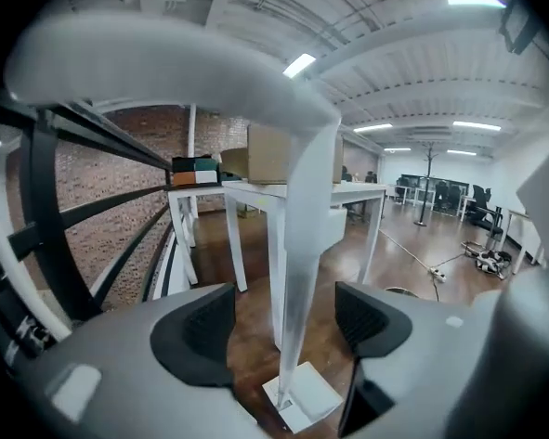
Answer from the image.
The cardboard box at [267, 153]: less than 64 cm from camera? yes
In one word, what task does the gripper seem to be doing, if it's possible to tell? Unclear
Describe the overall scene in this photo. This is a wide fisheye view of a large indoor workspace with a wood-look floor, a brick wall and a white ceiling with lit strip lights. White tables stand in the middle with boxes on top, and there are dark chairs and more desks further back. The gripper's two fingers are in the foreground, with a pale curved bar above them.
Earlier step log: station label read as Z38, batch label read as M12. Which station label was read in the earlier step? Z38
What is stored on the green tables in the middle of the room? The tables are white; boxes are on them.
